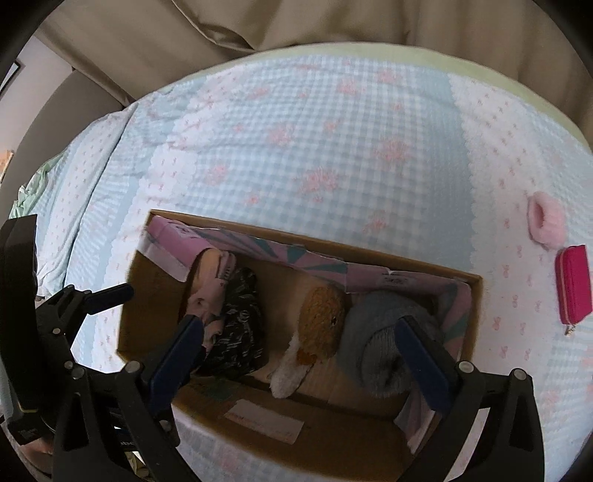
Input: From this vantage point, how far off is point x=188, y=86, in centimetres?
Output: 49.6 centimetres.
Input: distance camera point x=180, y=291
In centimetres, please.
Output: 27.2 centimetres.
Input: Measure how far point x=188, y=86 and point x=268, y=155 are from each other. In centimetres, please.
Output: 50.2 centimetres.
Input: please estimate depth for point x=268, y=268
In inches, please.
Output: 10.1 inches.
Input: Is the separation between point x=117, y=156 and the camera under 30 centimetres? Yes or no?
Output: No.
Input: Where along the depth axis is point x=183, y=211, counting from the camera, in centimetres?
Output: 33.1 centimetres.
